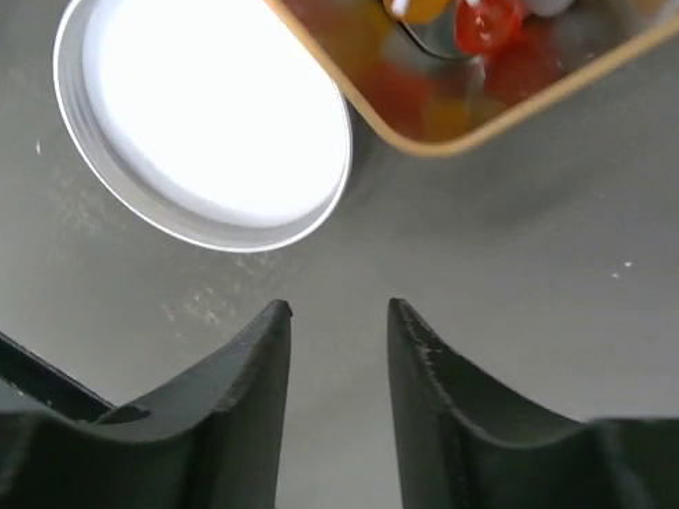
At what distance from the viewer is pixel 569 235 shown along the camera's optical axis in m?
0.154

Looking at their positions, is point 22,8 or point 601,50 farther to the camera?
point 22,8

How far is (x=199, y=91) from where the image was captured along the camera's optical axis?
0.499 feet

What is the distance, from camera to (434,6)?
0.357ft

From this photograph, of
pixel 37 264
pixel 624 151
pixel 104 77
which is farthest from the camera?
pixel 37 264

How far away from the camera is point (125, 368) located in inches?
10.10

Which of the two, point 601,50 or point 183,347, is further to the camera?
point 183,347

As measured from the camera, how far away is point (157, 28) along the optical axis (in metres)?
0.142

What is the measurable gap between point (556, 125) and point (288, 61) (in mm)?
71

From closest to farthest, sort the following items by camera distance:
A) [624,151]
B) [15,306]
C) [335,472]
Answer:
1. [624,151]
2. [15,306]
3. [335,472]

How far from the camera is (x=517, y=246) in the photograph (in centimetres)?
16.1

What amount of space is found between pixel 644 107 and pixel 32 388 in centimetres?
31.2

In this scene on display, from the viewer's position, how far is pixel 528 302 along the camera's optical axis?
0.571 ft

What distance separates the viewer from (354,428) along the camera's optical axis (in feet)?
0.805

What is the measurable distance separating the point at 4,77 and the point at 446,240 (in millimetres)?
145

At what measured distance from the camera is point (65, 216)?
199mm

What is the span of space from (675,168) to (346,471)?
0.679 feet

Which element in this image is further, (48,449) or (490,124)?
(490,124)

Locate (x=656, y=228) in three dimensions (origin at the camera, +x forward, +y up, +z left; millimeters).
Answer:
(146, 7, -88)

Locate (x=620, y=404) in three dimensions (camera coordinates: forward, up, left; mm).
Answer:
(195, -55, -103)

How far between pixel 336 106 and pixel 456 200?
44mm

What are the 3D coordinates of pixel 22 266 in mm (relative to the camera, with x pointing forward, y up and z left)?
(225, -5, 131)

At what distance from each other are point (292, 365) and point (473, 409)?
15.4cm
